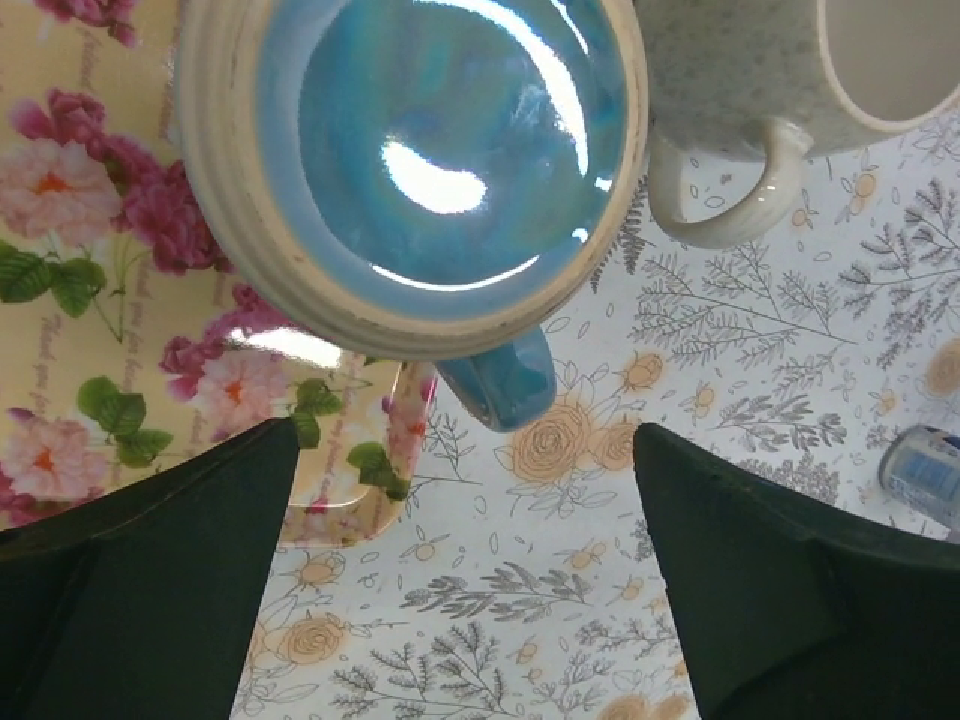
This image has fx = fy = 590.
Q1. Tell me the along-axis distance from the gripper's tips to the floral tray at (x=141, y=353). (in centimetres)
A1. About 4.6 cm.

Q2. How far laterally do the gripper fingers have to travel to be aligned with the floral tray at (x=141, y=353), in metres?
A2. It comes to 0.109 m left.

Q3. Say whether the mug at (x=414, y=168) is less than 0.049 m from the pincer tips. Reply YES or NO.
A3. NO.

